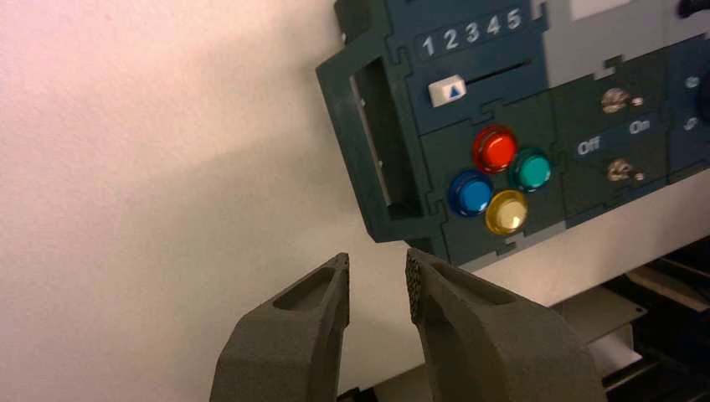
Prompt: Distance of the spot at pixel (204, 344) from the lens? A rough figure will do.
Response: Estimated at 0.32 meters.

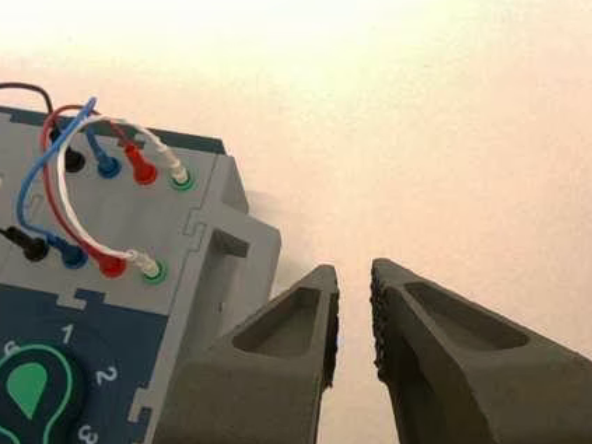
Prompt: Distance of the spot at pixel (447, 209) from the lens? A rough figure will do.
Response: Estimated at 0.43 meters.

